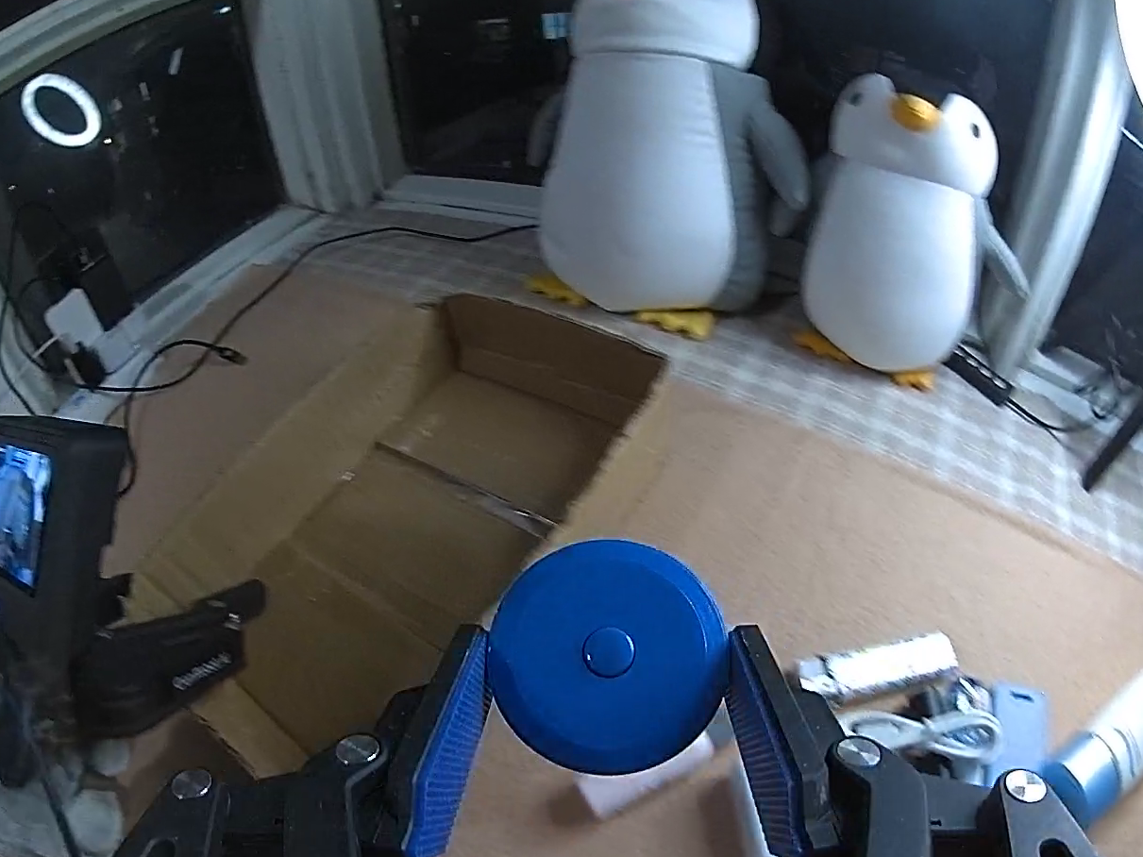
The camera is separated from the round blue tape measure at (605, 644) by 109 millimetres.
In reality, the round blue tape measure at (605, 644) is 47 millimetres wide.
